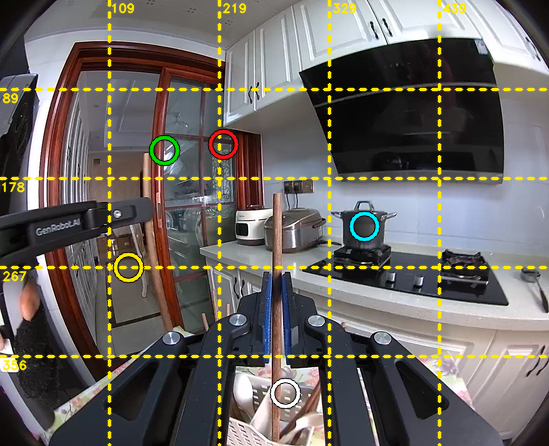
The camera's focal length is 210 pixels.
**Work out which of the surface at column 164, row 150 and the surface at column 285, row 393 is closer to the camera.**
The surface at column 285, row 393, it seems.

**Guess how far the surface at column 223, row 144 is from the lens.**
1576 mm.

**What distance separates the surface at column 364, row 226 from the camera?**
About 798 mm.

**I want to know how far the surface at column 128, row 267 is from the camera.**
Looks like 3337 mm.

